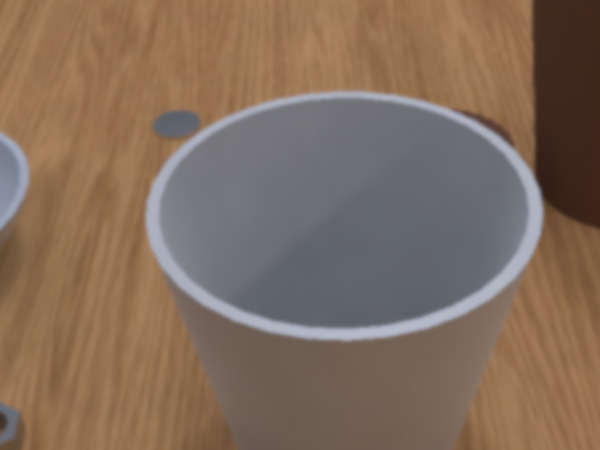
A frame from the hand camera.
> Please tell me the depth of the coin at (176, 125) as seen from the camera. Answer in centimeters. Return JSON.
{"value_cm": 38.7}
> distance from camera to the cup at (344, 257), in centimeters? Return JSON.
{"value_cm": 27.5}
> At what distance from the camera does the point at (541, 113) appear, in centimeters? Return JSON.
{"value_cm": 32.0}
